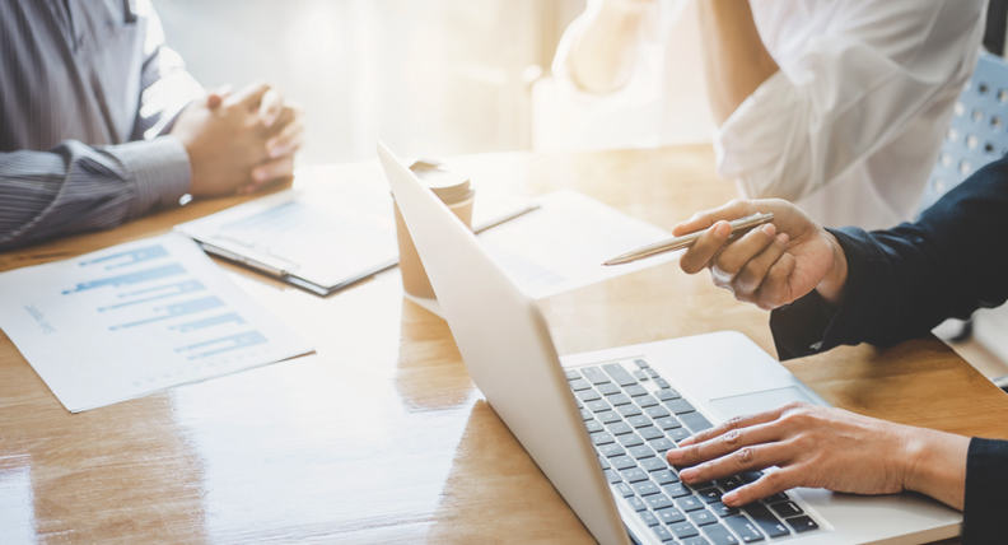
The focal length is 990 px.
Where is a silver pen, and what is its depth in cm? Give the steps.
Pixel: (690, 240)
Edge pixels: (602, 264), (773, 217)
Span in the image = sqrt((773 - 602)**2 + (264 - 217)**2) = 177 px
Physical span ~ 13.0 cm
Depth = focal length * physical span / span in the image = 990 * 13.0 / 177 = 72.7 cm
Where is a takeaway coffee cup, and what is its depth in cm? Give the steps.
Pixel: (455, 201)
Edge pixels: (406, 292), (449, 171)
Span in the image = sqrt((449 - 406)**2 + (292 - 171)**2) = 128 px
Physical span ~ 11.5 cm
Depth = focal length * physical span / span in the image = 990 * 11.5 / 128 = 88.9 cm
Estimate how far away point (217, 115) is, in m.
1.17
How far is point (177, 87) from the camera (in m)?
1.30
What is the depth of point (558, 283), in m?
0.93
